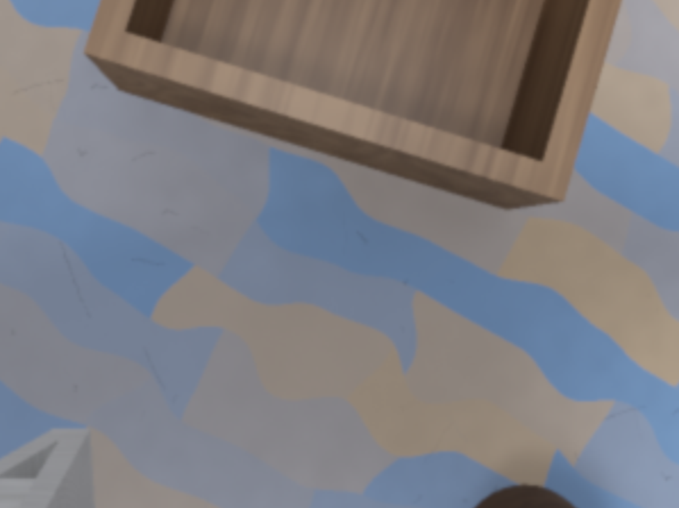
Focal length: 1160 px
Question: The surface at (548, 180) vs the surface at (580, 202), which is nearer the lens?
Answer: surface at (548, 180)

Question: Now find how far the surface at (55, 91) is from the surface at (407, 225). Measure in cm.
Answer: 9.7

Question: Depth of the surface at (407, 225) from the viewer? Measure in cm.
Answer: 30.5

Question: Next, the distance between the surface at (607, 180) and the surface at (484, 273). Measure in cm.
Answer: 4.2

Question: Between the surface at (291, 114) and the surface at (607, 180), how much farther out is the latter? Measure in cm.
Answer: 6.5

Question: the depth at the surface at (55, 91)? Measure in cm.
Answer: 29.9

